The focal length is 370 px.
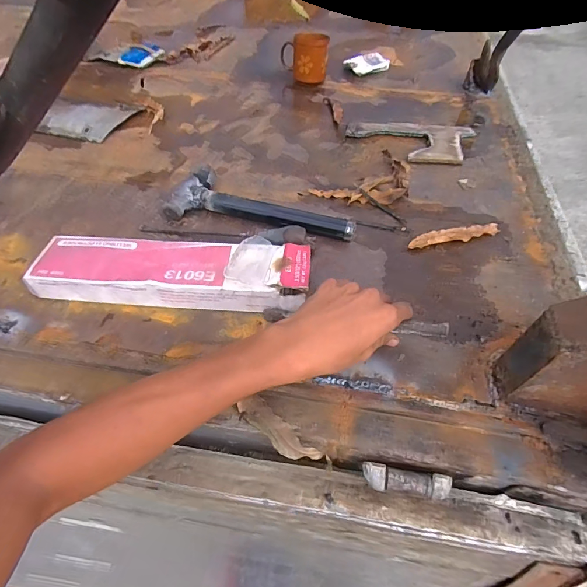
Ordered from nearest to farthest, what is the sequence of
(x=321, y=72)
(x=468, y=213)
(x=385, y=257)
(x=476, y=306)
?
(x=476, y=306), (x=385, y=257), (x=468, y=213), (x=321, y=72)

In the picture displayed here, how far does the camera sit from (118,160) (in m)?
0.62

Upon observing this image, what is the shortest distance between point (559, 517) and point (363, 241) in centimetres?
37.0

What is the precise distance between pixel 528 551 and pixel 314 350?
0.966ft

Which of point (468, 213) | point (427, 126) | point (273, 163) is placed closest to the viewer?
point (468, 213)

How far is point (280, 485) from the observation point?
390mm

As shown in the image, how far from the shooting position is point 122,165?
2.025 ft

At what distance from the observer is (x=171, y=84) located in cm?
79.2

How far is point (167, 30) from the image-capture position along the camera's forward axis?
99.3 cm

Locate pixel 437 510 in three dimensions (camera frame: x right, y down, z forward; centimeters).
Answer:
(14.6, 22.0, 37.4)

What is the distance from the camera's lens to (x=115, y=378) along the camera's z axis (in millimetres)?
414

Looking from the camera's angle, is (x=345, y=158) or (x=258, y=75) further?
(x=258, y=75)

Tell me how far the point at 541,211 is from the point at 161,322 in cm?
56.9

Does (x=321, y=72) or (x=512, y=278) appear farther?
(x=321, y=72)

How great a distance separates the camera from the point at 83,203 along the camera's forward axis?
0.56 metres

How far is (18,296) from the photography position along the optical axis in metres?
0.46

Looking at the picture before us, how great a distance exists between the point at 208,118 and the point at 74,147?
24.4 cm

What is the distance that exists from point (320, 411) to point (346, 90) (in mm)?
688

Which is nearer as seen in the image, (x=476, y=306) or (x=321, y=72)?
(x=476, y=306)

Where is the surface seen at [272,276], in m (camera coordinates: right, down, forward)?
(-0.025, -0.019, 0.427)

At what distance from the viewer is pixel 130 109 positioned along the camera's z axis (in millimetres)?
718

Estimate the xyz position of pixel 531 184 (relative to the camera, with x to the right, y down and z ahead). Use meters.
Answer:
(0.390, -0.179, 0.606)

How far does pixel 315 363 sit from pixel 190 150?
0.51 meters
